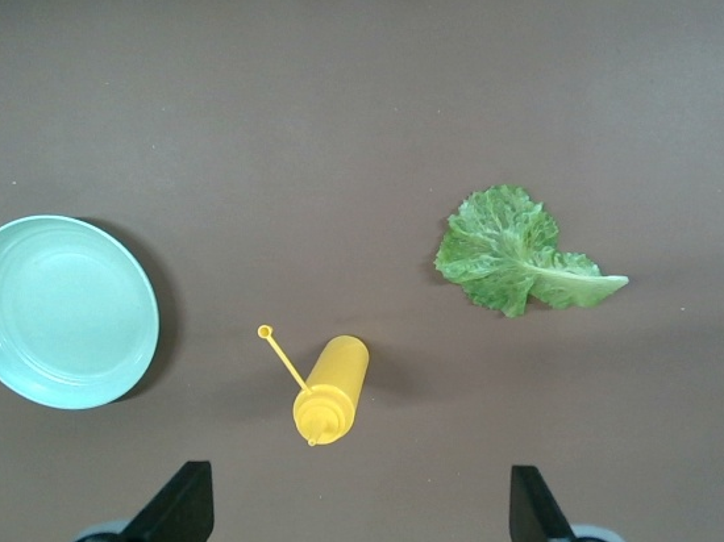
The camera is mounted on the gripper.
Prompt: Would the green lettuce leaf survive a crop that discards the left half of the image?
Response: yes

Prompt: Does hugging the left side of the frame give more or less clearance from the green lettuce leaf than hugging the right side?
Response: more

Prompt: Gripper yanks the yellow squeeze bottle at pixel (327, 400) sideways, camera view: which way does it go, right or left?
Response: right

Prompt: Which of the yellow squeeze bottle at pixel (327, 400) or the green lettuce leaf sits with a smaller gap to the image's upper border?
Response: the green lettuce leaf

